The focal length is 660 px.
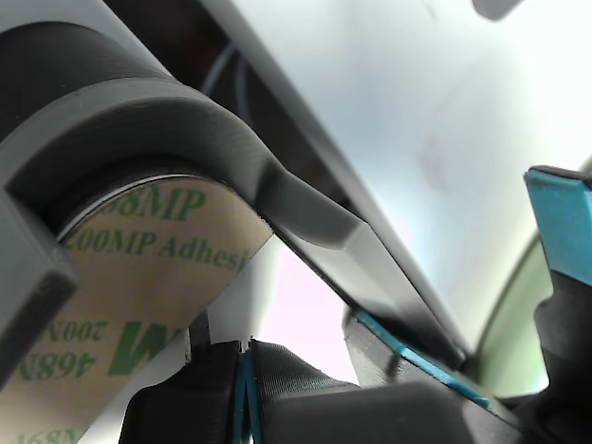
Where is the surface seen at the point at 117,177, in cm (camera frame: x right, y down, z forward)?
(-2.6, -0.7, 9.3)

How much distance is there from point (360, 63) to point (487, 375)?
0.357 metres

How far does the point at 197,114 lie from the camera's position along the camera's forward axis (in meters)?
0.102

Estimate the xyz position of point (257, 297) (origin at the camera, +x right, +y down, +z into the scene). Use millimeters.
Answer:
(-7, 14, 126)

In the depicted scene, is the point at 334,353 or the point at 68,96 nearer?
the point at 68,96

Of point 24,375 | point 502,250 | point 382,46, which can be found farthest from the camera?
point 502,250

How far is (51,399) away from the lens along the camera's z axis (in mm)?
100

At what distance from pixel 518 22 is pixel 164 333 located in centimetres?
29.6

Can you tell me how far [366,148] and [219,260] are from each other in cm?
19.9

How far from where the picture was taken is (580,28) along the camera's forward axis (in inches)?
15.08

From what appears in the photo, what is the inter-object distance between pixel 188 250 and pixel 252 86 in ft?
0.499

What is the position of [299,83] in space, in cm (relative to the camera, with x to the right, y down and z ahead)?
(0.1, -5.5, 25.5)

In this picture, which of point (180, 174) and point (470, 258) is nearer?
point (180, 174)

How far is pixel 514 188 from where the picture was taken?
425 mm

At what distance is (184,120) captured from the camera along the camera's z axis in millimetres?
101

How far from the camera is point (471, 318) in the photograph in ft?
1.599

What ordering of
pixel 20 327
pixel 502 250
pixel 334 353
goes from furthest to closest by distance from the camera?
pixel 502 250 > pixel 334 353 > pixel 20 327

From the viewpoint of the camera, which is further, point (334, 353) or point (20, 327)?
point (334, 353)

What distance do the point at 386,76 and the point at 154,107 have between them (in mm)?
205

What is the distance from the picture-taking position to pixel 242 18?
222mm

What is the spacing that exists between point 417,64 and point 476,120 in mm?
73

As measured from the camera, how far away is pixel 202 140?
10.5 centimetres

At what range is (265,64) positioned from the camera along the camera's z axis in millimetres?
242
